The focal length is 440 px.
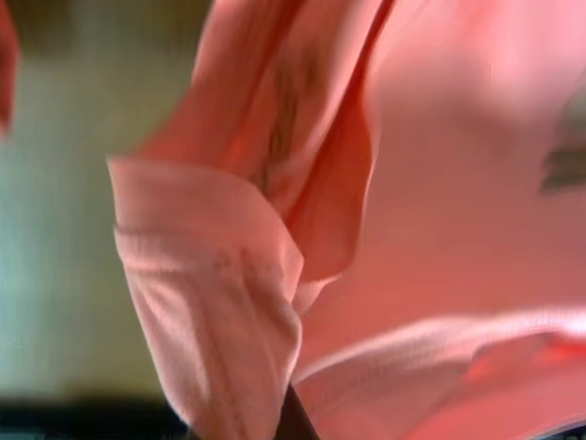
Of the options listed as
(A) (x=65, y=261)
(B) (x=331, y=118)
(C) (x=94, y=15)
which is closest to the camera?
(C) (x=94, y=15)

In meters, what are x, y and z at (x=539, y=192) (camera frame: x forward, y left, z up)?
(0.193, -0.103, 0.012)

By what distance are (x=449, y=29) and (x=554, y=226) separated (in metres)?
0.11

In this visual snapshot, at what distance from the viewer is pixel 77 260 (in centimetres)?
19.5

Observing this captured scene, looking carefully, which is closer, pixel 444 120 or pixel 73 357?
pixel 444 120

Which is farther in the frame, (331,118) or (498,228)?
(498,228)

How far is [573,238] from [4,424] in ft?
1.25

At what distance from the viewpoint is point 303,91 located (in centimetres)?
13.8

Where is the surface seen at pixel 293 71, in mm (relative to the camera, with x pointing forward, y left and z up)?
(135, 0, 45)

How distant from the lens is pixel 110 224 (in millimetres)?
182

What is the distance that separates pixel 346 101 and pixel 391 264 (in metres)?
0.08

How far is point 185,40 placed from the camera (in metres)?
0.13

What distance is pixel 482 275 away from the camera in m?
0.21

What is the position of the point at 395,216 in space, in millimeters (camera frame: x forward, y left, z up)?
(184, -41, 1)

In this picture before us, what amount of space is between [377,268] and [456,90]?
0.08 metres

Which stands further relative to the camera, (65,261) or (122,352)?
(122,352)

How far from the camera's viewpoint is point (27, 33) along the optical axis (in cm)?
12.3

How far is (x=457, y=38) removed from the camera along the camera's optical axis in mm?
145

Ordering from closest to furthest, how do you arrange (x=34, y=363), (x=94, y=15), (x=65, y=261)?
(x=94, y=15) → (x=65, y=261) → (x=34, y=363)

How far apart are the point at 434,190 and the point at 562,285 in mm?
90

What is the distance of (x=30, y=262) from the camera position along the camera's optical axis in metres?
0.19

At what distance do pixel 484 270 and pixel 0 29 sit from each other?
20.5 centimetres

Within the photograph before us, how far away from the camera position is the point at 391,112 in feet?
0.52
